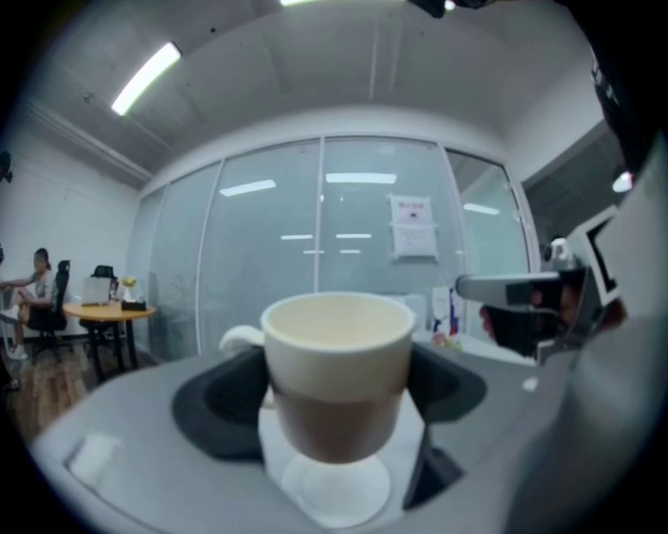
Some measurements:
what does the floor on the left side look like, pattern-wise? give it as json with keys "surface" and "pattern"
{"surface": "floor", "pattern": "wood grain planks"}
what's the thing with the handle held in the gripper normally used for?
It's normally used for drinking things like coffee or tea.
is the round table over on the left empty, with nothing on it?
No, there are a few things sitting on it.
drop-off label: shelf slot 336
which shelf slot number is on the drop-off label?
The label says shelf slot 336.
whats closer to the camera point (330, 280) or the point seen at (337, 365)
The point seen at (337, 365).
